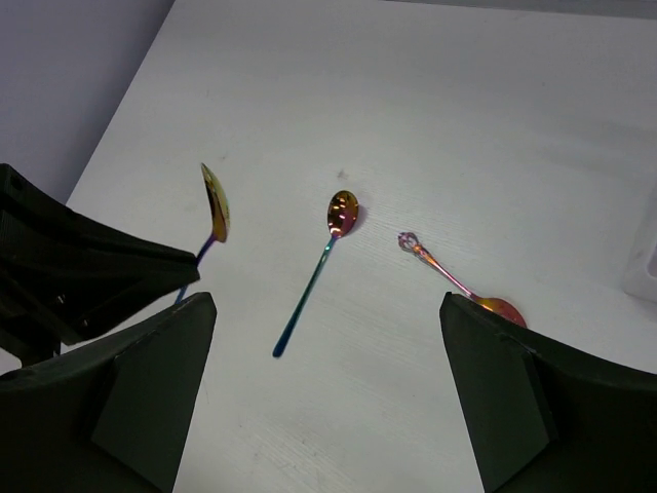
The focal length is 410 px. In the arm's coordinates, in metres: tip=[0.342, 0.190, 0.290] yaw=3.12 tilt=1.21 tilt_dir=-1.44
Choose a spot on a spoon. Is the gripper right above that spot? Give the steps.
Spoon: at (343, 207)
Going straight down, the gripper lands at: (435, 353)
Error right in the picture ≈ -0.084 m
Error up in the picture ≈ 0.158 m
Picture right, in the arm's axes = (cos(yaw), sin(yaw)) = (cos(3.12), sin(3.12)) = (-1.000, 0.022)
Picture up, in the arm's axes = (-sin(yaw), cos(yaw)) = (-0.022, -1.000)
Move = error right * picture right + error up * picture up = -0.084 * (-1.000, 0.022) + 0.158 * (-0.022, -1.000) = (0.081, -0.160) m
Target = tip + move = (0.342, 0.190) + (0.081, -0.160) = (0.423, 0.030) m
Distance to move = sqrt(0.081^2 + (-0.160)^2) = 0.179 m
Lined up (within 0.02 m)? 0.179 >= 0.02, so no
